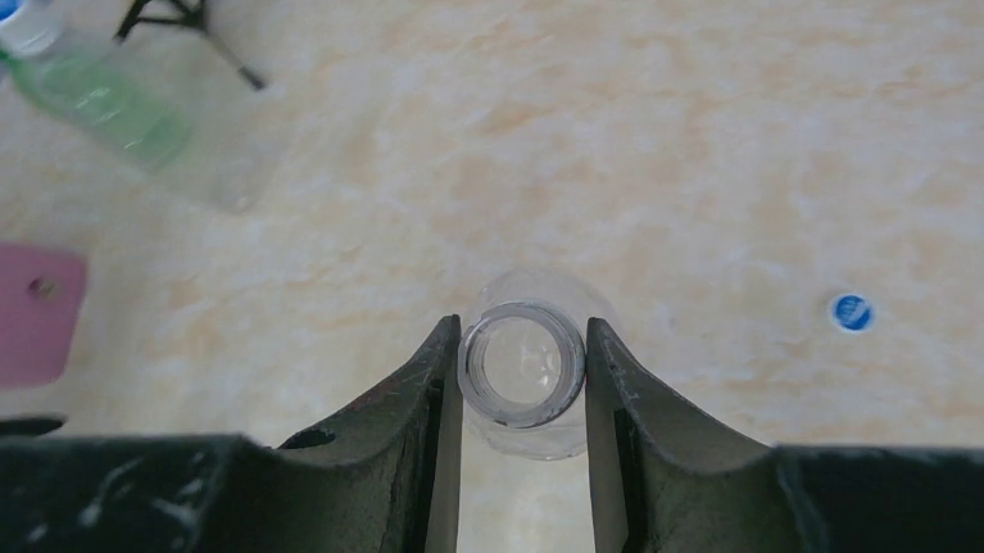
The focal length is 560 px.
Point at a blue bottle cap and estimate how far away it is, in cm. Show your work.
Location: (851, 308)
Edge pixels: (830, 313), (874, 313)
Span in the image = 874 - 830 = 44 px
Real span ≈ 2.9 cm
Depth = focal length · real span / span in the image = 560 · 2.9 / 44 = 36.9 cm
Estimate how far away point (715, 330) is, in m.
0.396
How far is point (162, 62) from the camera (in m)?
0.563
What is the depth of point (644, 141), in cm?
45.5
